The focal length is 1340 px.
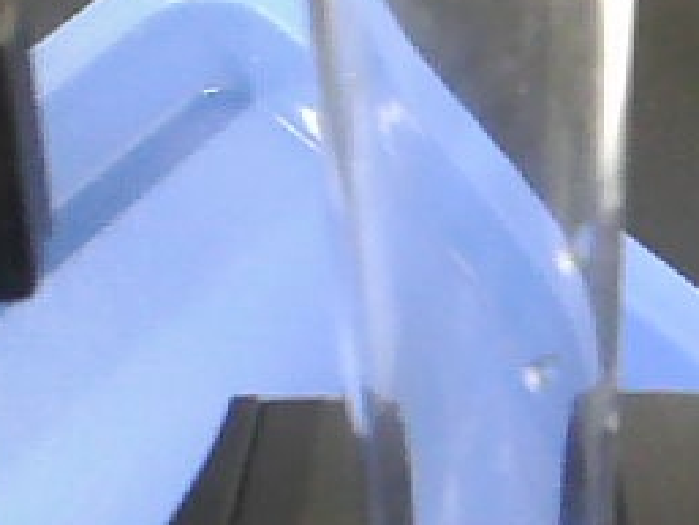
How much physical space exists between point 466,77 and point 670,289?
0.217m

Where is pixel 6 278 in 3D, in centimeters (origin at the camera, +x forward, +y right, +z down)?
(11.0, -2.7, 0.1)

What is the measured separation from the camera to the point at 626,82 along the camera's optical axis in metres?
0.358

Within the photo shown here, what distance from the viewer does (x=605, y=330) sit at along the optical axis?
21.0 centimetres

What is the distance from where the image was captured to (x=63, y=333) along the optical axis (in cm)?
35.6

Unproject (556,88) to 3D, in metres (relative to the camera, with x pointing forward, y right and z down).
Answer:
(0.122, 0.019, -0.016)

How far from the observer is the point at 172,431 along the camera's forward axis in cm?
34.3

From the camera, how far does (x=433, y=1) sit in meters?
0.101

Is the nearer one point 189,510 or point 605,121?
point 189,510

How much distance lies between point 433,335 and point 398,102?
0.019 metres

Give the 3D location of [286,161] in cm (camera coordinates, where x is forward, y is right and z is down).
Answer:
(36.9, -1.7, -2.7)

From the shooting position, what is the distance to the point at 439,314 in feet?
0.346

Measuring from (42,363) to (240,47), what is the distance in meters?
0.095

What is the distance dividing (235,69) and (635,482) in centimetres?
28.0

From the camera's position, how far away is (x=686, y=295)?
0.301 meters

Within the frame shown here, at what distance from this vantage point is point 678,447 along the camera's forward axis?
102 mm

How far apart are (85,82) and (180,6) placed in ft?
0.103

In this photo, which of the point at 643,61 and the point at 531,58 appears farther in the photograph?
the point at 643,61

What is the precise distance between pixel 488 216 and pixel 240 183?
10.70 inches

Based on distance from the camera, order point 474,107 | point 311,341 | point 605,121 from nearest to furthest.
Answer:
point 474,107 < point 605,121 < point 311,341

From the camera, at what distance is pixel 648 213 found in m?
0.344

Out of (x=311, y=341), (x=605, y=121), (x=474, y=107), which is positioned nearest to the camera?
(x=474, y=107)

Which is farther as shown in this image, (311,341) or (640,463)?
(311,341)
